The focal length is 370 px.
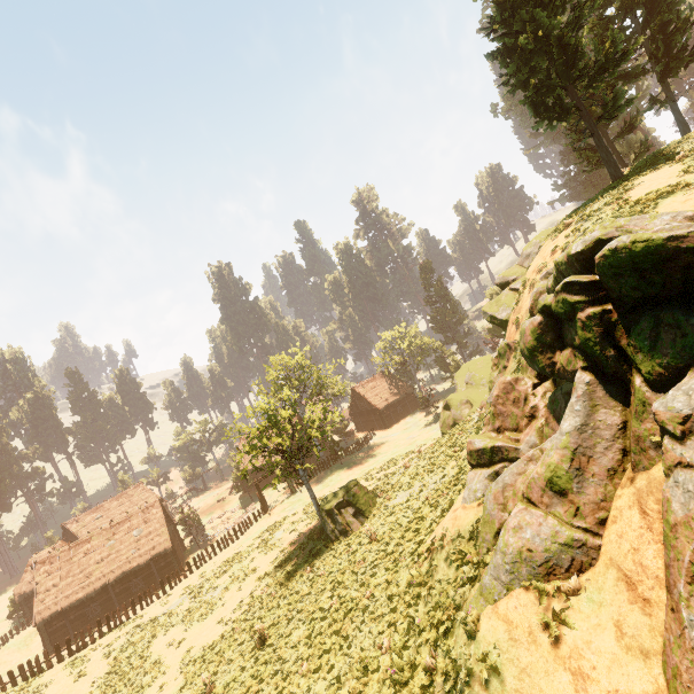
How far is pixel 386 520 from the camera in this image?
20258 millimetres

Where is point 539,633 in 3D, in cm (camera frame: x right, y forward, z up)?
(333, 648, -497)

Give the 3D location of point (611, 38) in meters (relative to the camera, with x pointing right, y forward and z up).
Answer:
(11.08, 15.35, 12.90)

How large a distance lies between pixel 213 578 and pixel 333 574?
1617 cm

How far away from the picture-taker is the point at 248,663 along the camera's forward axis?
15.9 metres

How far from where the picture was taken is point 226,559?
105 feet

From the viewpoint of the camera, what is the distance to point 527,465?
31.0 feet

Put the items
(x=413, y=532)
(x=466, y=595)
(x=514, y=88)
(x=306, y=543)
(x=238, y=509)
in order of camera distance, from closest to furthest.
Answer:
(x=466, y=595), (x=413, y=532), (x=514, y=88), (x=306, y=543), (x=238, y=509)

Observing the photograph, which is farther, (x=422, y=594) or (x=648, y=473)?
(x=422, y=594)

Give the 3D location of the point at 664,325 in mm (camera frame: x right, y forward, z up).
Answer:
(4992, 5844, 341)

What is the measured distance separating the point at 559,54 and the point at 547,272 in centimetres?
1072

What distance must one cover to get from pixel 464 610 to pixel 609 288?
6.93 m

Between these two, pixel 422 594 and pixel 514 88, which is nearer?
pixel 422 594

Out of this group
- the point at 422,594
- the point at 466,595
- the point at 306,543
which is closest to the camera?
the point at 466,595

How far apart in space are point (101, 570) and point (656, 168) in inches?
2083

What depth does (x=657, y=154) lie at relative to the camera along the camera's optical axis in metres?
17.8

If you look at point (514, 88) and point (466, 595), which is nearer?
point (466, 595)

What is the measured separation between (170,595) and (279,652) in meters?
21.3

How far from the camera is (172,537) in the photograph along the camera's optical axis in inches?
1691

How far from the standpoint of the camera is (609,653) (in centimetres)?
554

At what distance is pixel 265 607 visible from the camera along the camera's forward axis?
20382 millimetres

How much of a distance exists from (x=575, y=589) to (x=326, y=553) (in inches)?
714

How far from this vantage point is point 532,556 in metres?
7.13
